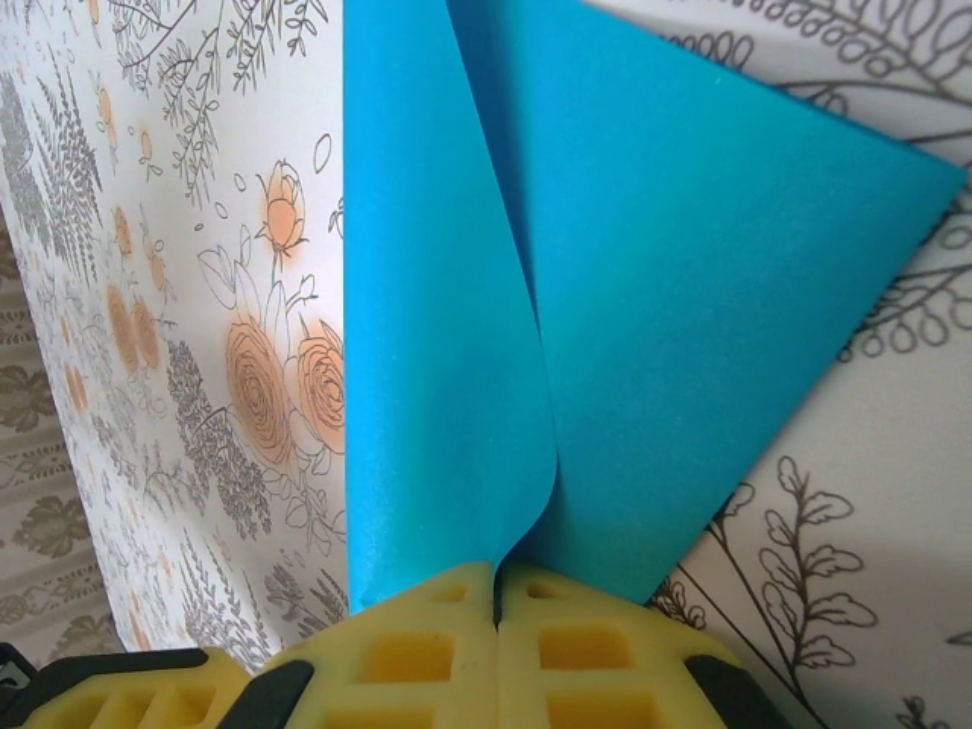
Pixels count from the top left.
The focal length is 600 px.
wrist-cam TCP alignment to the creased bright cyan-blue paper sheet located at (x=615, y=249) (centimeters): 1.3 right, then 5.6 up
